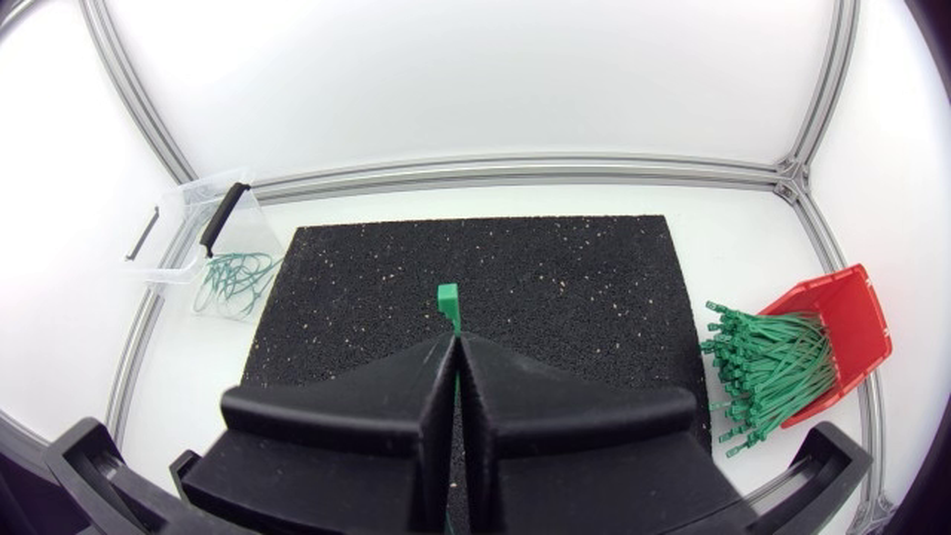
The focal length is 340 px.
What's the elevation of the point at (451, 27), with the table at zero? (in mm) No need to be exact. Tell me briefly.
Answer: Its height is 255mm.
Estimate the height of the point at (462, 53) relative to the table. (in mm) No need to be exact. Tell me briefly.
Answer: Its height is 212mm.
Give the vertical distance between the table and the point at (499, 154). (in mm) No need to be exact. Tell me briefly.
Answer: Its height is 35mm.
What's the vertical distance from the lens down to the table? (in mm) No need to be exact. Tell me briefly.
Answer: It's 375mm up.
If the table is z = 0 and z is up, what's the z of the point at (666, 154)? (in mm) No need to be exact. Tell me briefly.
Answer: It's 36mm up.
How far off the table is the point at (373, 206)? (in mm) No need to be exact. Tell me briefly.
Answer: It's 0mm up.
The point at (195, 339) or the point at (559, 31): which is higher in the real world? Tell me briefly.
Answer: It's the point at (559, 31).
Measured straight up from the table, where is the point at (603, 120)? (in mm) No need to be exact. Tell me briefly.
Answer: Its height is 92mm.
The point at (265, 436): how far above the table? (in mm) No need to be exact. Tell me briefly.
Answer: Its height is 333mm.
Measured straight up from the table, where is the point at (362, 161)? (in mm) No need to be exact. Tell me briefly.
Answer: It's 39mm up.
